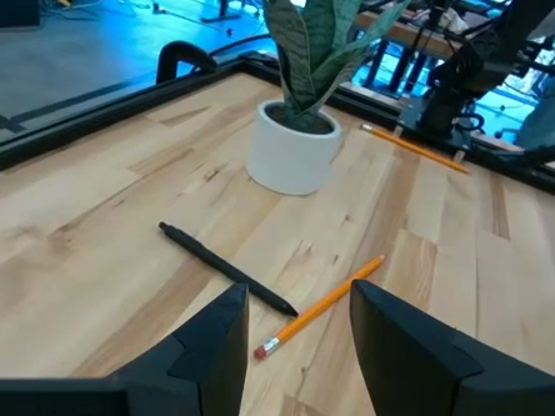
Query: Plotting raw top-origin pixel (x, y) centers on a standard y-up chart, which point sits nearer the chart's top, the orange pencil at (x=310, y=314) or the potted plant at (x=296, y=135)?
Result: the orange pencil
Query: Treating the image as a 2D array with row 0 at the bottom, is the potted plant at (x=296, y=135) in a lower-numbered row than the orange pencil at (x=310, y=314)?
Result: no
